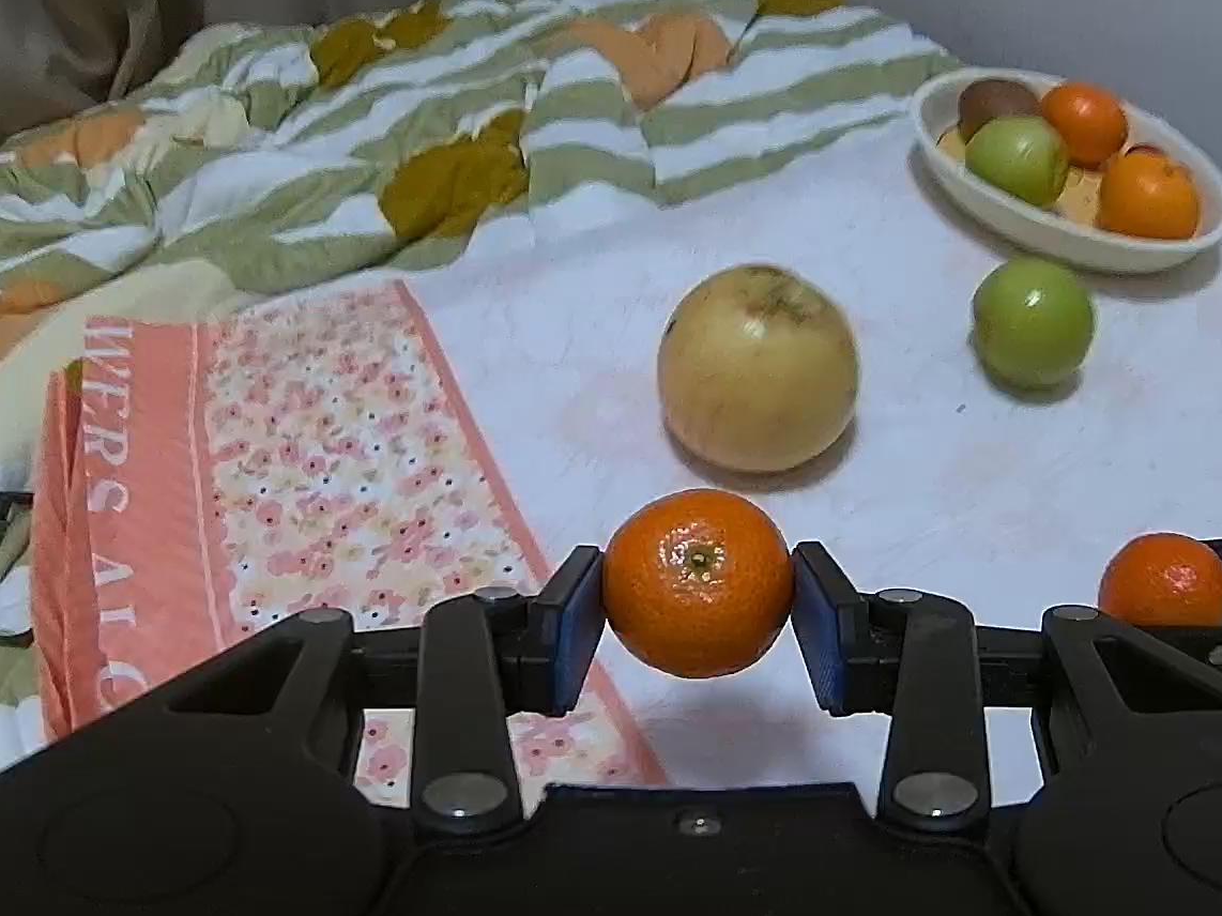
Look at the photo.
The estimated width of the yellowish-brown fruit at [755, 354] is 2.6 in.
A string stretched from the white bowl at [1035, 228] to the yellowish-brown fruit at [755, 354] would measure 7.4 in.
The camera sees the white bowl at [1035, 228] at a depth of 13.9 in.
